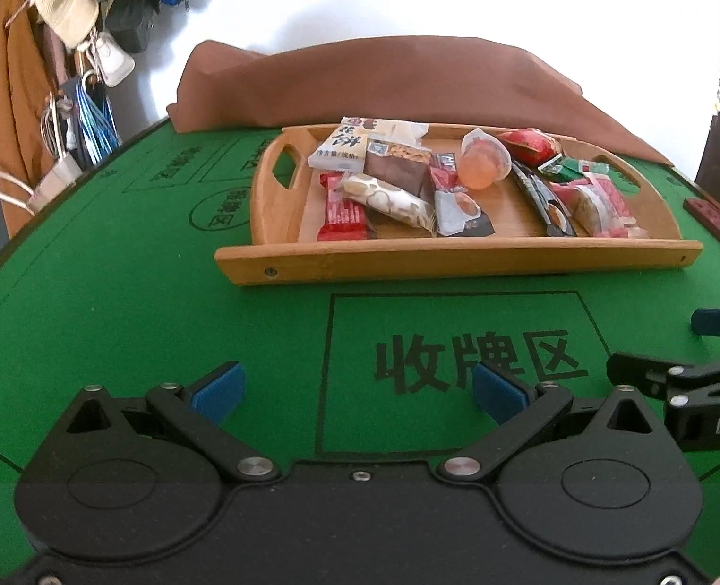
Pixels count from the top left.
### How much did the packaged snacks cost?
I can't tell what the snacks cost from this photo.

### Compare the depth of the wooden tray at (458, 259) and point (420, 109); which is closer to the camera?
the wooden tray at (458, 259)

### How far from the camera would you say point (85, 398) is? Measure in cm. Roughly is fine. Write numbers in words.
seven centimetres

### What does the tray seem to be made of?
The tray seems to be made of wood.

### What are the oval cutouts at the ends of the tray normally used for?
They are normally used as handles for lifting and carrying the tray.

